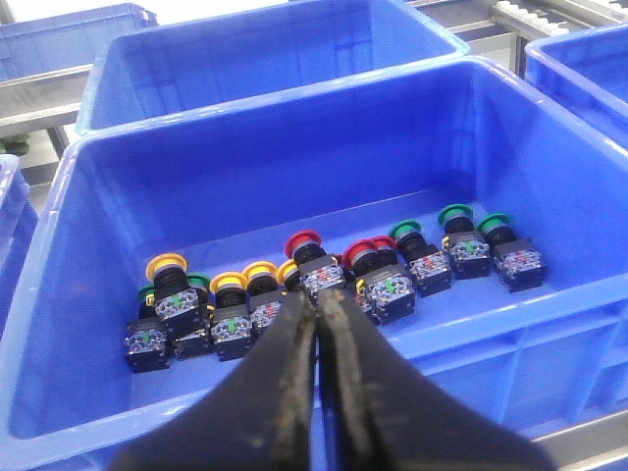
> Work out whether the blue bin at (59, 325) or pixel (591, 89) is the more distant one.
pixel (591, 89)
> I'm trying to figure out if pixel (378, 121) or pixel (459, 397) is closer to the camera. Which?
pixel (459, 397)
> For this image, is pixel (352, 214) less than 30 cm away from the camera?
no
